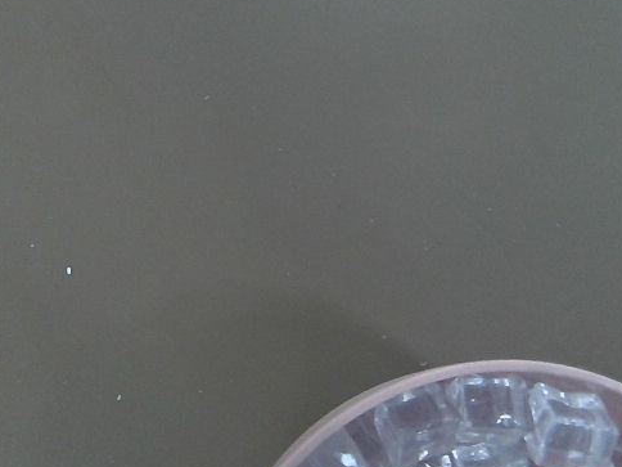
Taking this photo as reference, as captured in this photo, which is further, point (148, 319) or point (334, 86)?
point (334, 86)

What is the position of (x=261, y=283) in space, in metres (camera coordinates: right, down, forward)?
(-0.023, 0.023, 0.281)

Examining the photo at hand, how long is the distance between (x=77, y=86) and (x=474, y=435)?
0.745 ft

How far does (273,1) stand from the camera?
0.960ft

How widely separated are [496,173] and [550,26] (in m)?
0.085

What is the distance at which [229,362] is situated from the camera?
277 millimetres

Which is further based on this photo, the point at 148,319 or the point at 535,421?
the point at 148,319

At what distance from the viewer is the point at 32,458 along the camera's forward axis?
0.861ft

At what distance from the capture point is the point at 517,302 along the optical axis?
0.297 metres

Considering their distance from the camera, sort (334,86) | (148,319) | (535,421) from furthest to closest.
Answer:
(334,86), (148,319), (535,421)

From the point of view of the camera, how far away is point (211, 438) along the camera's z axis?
27.3cm

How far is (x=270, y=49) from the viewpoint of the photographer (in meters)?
0.291

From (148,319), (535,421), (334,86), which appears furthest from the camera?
(334,86)

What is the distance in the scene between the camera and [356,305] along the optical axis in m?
0.287

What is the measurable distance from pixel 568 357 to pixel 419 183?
0.113m

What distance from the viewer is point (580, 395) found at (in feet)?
0.684

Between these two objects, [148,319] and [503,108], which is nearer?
[148,319]

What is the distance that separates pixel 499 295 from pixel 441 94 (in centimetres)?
10.4

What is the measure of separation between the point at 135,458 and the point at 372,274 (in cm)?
13.6

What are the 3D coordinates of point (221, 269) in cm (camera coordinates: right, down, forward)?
(-4.2, 1.7, 27.9)

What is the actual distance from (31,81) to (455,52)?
207 millimetres

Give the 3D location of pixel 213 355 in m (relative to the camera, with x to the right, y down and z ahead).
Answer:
(-0.045, 0.056, 0.276)

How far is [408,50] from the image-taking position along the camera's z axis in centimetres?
30.0
